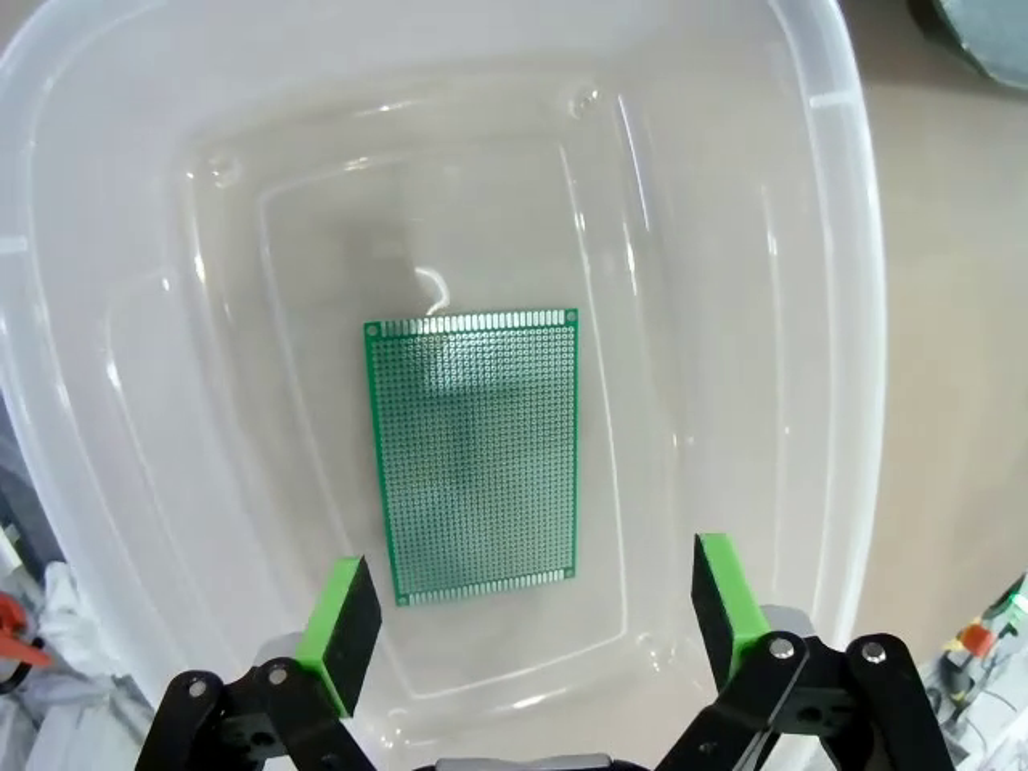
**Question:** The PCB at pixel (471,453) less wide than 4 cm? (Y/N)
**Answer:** N.

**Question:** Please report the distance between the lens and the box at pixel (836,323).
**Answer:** Around 15.3 cm.

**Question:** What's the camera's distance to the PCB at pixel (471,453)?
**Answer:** It's 23.0 cm away.

